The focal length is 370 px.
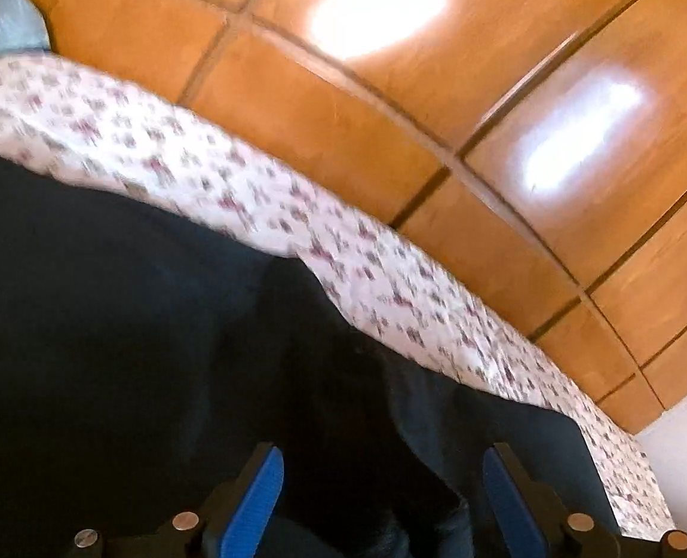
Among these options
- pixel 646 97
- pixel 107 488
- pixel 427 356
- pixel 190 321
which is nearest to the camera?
pixel 107 488

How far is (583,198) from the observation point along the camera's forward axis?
1.740 ft

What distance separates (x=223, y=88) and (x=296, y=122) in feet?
0.412

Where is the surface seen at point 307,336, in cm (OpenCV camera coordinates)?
(-2.1, 3.4, 21.5)

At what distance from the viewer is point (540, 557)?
0.052 m

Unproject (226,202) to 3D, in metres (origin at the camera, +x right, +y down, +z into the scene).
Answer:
(-0.111, -0.075, 0.331)

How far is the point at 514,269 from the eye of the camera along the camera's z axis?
61.4cm

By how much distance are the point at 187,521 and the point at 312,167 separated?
0.523 metres

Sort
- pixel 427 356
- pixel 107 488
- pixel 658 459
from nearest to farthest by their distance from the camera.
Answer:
pixel 107 488, pixel 427 356, pixel 658 459

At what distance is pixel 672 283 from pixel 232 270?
0.900 m

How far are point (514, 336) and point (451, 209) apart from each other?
248 mm

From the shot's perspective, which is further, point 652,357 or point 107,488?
point 652,357

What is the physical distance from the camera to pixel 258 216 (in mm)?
347

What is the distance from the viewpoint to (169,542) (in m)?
0.058

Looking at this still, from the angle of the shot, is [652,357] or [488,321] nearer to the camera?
[488,321]

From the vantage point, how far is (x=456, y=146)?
513 mm

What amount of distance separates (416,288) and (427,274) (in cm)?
7.0

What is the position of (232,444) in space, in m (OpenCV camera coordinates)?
(-0.054, 0.074, 0.153)

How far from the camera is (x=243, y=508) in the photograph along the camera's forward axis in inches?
2.93

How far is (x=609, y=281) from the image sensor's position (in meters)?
0.611

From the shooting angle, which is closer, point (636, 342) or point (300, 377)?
point (300, 377)

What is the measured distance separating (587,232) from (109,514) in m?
0.731

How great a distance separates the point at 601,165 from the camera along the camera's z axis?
1.624 ft
